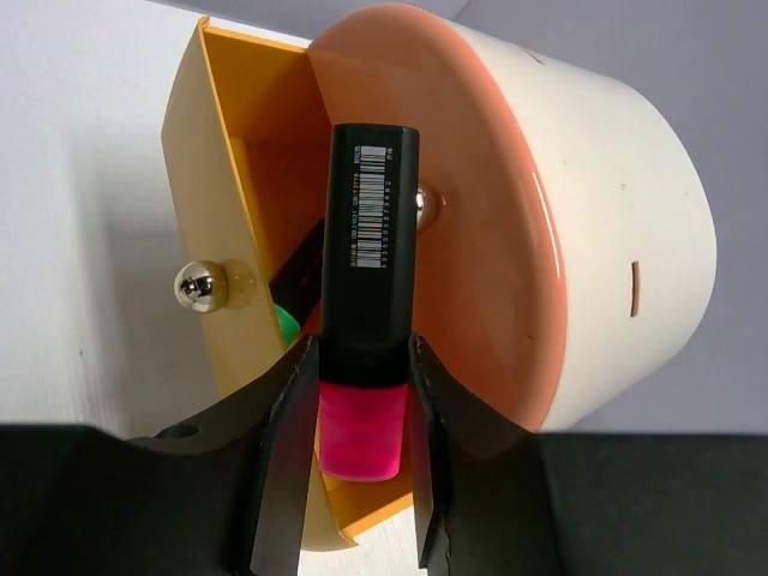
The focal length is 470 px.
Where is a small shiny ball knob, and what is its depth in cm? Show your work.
Position in the image: (201, 288)
Edge pixels: (174, 286), (227, 286)
Size in the image = 227 - 174 = 53 px
Real size ≈ 2.1 cm
Distance = focal length · real size / size in the image = 470 · 2.1 / 53 = 18.6 cm
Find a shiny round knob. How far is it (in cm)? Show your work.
Position in the image: (427, 201)
Edge pixels: (428, 185), (428, 227)
Size in the image = 227 - 185 = 42 px
Real size ≈ 1.6 cm
Distance = focal length · real size / size in the image = 470 · 1.6 / 42 = 17.9 cm
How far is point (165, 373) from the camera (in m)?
0.30
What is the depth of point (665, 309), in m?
0.21
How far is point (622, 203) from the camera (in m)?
0.18
